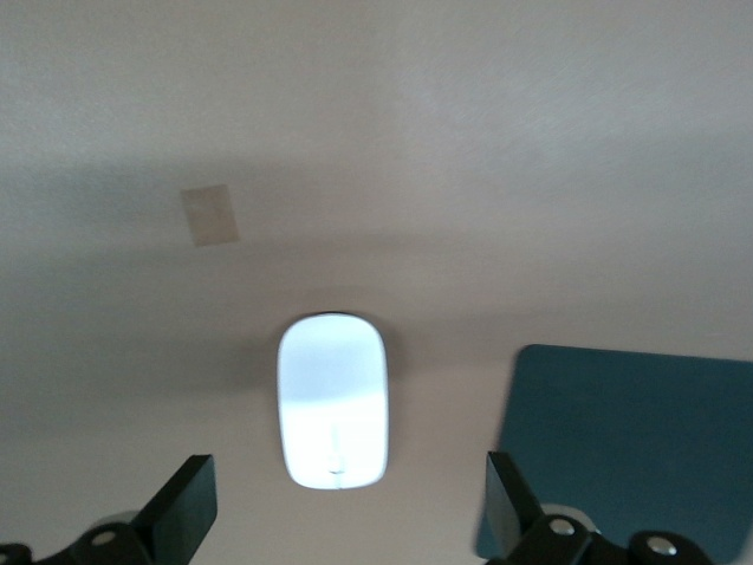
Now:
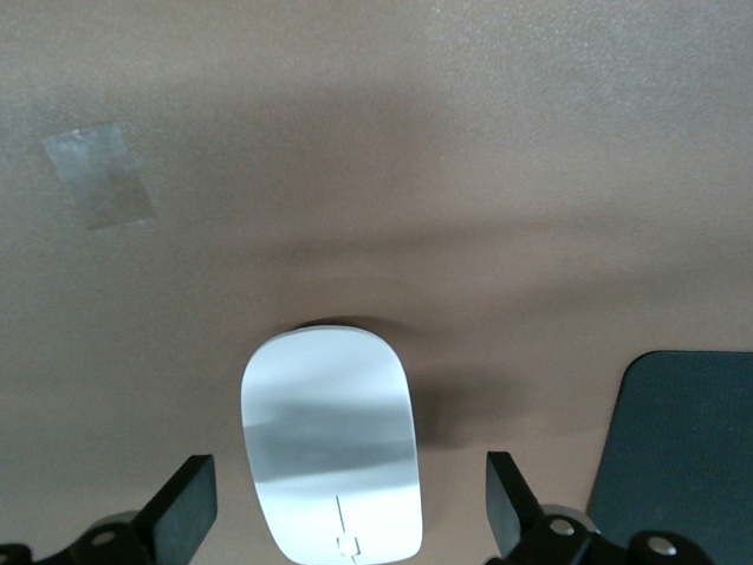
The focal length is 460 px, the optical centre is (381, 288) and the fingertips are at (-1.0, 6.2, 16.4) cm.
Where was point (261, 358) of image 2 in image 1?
[293, 332]
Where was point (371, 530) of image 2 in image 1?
[356, 449]
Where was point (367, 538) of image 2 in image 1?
[352, 456]
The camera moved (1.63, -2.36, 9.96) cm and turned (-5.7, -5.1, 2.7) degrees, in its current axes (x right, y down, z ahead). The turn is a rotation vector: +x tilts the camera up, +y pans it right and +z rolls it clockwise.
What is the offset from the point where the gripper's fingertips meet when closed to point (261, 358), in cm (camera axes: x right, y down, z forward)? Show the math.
In image 1: (293, 332)
Lens distortion: small
With the camera's turn undone = (293, 332) rotated by (5.7, 5.1, -2.7) degrees = (336, 289)
Disparity in x = 336 - 261 = 75 px
Pixels from centre = 336 - 381 = -45 px
Depth = (focal length * move right - pixels from centre * move ahead) / disparity = (460 * 1.63 - (-45) * 9.96) / 75 = (749.8 - (-448.2)) / 75 = 1198 / 75 = 16.0 cm
Right of the camera = (x - centre x) * depth / focal length = (261 - 381) * 16.0 / 460 = -4.2 cm
Down from the camera = (y - centre y) * depth / focal length = (358 - 288) * 16.0 / 460 = 2.4 cm
Offset = (right, down, depth) - fingertips = (-4.2, 2.4, 16.0) - (-1.0, 6.2, 16.4) = (-3.2, -3.8, -0.4) cm
Between the fingers? no
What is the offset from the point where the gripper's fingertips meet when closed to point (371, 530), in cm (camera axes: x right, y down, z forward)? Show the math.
In image 1: (356, 449)
Lens distortion: small
With the camera's turn undone = (356, 449) rotated by (5.7, 5.1, -2.7) degrees = (403, 399)
Disparity in y = 399 - 530 = -131 px
Pixels from centre = 399 - 288 = 111 px
Depth = (focal length * move down - pixels from centre * move ahead) / disparity = (460 * (-2.36) - 111 * 9.96) / (-131) = (-1085.6 - 1105.56) / (-131) = -2191.16 / (-131) = 16.7 cm
Right of the camera = (x - centre x) * depth / focal length = (371 - 381) * 16.7 / 460 = -0.4 cm
Down from the camera = (y - centre y) * depth / focal length = (530 - 288) * 16.7 / 460 = 8.8 cm
Offset = (right, down, depth) - fingertips = (-0.4, 8.8, 16.7) - (-1.0, 6.2, 16.4) = (0.6, 2.6, 0.3) cm
Between the fingers? no
